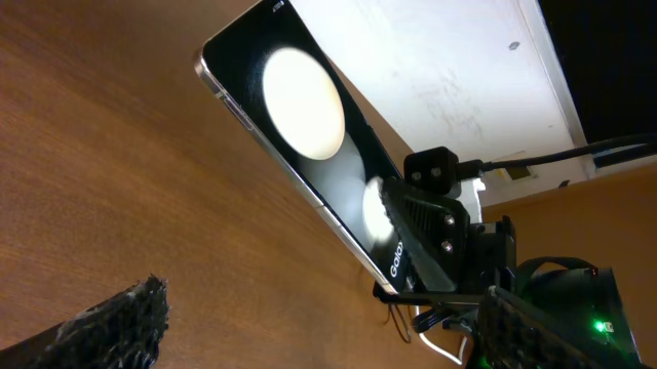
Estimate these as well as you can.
Aligning the TCP with the phone at pixel (265, 71) requires a shift to the left.
The phone at pixel (265, 71) lies at roughly 140 mm from the camera.
